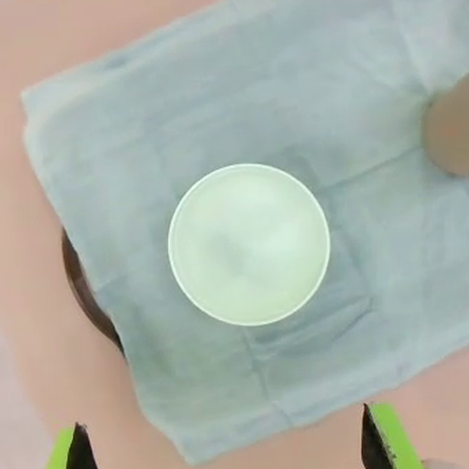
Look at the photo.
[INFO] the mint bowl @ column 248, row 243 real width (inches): 4.6
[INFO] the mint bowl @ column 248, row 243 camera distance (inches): 15.5
